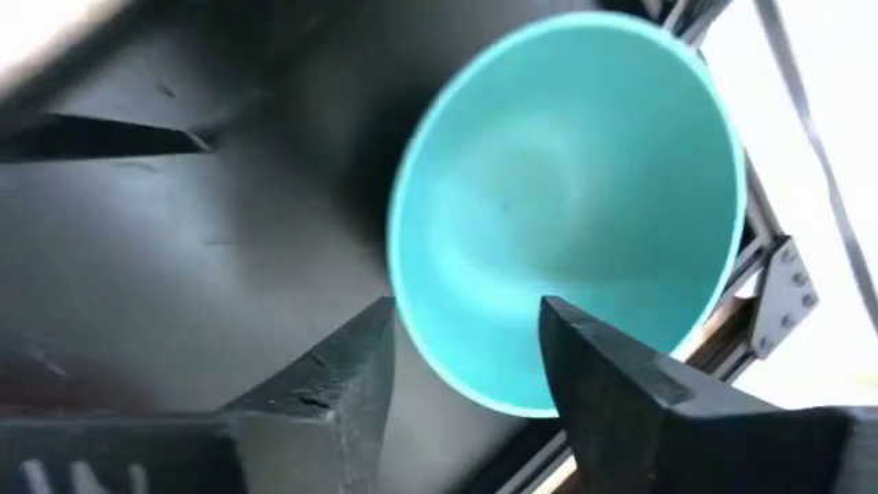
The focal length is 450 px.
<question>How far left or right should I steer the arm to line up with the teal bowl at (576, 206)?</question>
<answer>I'd say 62 mm to the right.</answer>
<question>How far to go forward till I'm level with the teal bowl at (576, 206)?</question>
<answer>The teal bowl at (576, 206): 130 mm.</answer>
